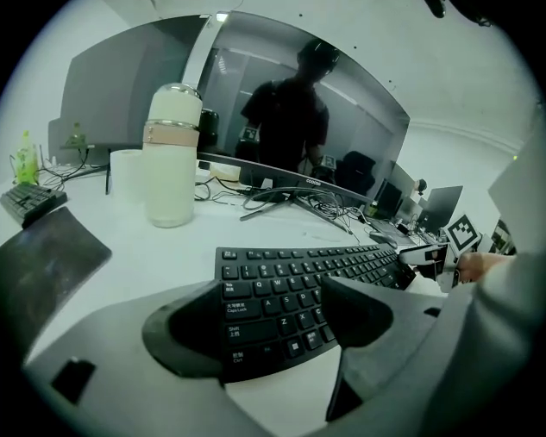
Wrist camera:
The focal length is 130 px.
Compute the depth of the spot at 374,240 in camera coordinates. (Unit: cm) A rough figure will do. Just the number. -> 38
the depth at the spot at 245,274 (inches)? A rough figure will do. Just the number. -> 5
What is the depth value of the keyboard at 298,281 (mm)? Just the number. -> 135
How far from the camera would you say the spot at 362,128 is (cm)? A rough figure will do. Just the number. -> 27
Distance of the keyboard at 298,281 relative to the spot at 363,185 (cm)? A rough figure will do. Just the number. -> 39
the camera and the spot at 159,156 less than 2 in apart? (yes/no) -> no
